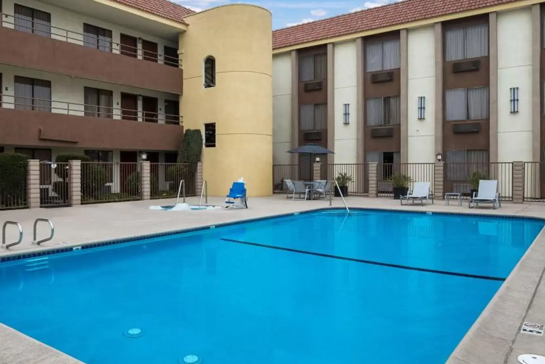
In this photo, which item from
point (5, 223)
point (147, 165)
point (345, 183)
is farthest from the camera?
point (345, 183)

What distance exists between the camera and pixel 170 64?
2537 centimetres

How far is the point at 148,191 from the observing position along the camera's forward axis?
65.7ft

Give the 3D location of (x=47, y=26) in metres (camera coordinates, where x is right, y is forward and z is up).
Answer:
(-9.90, 19.31, 6.83)

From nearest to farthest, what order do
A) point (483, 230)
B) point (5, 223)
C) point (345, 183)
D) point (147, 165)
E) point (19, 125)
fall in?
point (5, 223) < point (483, 230) < point (19, 125) < point (147, 165) < point (345, 183)

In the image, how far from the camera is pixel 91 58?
756 inches

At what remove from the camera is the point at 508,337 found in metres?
4.33

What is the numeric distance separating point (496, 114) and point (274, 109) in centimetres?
1210

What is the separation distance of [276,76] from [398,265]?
2162cm

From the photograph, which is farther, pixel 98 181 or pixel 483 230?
pixel 98 181

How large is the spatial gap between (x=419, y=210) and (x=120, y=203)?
37.3ft

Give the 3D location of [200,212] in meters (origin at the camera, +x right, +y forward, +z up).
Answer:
(-2.47, 15.40, -0.99)

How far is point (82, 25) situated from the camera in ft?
68.1

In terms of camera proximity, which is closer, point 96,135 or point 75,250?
point 75,250

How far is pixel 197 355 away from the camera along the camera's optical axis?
477 centimetres

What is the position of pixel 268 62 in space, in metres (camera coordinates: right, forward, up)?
(-0.31, 23.48, 6.12)

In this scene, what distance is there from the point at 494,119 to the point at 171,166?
15266 mm

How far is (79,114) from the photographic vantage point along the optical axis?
20506 mm

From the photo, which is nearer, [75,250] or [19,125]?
[75,250]

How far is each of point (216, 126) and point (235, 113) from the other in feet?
3.89

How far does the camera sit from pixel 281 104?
28.3m

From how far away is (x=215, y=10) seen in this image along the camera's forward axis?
894 inches

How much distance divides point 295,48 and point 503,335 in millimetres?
24861
